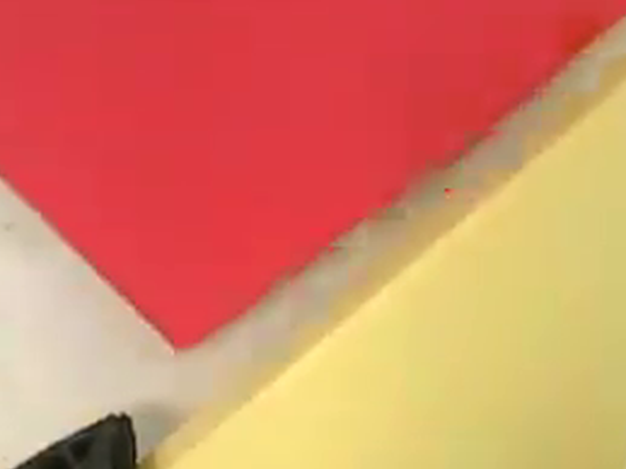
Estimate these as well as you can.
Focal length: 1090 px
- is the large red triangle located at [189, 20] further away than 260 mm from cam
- no
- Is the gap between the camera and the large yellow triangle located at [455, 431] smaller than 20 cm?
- yes
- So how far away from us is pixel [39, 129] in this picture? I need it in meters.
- 0.110 m
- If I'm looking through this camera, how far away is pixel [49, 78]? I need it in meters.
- 0.109 m
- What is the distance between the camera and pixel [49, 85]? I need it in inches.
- 4.3 in
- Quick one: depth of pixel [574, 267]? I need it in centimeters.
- 11.5 cm
